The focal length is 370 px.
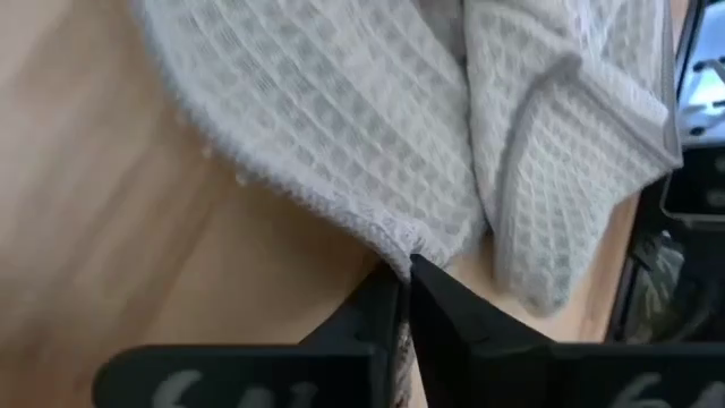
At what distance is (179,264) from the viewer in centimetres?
8.6

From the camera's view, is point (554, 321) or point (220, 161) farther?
point (554, 321)

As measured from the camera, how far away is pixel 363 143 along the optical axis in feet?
0.336

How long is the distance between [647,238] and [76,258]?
0.238 m

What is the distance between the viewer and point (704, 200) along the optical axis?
174 mm

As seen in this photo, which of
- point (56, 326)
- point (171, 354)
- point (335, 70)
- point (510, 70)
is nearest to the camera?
point (171, 354)

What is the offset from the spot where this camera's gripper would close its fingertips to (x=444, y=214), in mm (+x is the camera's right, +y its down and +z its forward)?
(15, -17, 7)

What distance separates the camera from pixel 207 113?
8.5 cm

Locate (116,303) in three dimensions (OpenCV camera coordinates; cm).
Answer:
(-5.5, 2.1, 8.0)

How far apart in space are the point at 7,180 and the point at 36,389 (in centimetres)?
4.2

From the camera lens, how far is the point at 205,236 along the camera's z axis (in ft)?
0.292

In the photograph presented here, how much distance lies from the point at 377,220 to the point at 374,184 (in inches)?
0.43

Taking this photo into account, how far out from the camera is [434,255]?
0.112 m

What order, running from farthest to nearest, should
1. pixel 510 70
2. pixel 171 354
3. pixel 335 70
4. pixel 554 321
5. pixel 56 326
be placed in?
pixel 554 321 > pixel 510 70 > pixel 335 70 > pixel 56 326 > pixel 171 354

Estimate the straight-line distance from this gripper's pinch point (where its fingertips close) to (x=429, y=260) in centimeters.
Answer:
1.0

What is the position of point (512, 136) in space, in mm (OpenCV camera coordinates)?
(50, -24, 124)

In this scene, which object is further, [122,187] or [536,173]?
[536,173]

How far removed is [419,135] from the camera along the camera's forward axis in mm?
112

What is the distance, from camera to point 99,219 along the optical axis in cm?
7.8

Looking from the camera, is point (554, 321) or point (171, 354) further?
point (554, 321)

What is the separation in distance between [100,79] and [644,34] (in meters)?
0.197

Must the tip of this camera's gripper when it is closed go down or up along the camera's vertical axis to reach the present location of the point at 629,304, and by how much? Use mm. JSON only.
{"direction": "down", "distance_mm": 32}

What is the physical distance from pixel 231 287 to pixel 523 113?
0.107 meters

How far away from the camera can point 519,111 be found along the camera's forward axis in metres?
0.124

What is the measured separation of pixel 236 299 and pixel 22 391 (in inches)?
1.68

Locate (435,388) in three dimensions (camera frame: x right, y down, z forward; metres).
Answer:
(0.015, 0.038, 0.077)

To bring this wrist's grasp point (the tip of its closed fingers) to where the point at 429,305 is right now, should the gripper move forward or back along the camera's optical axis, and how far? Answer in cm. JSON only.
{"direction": "back", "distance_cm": 3.1}
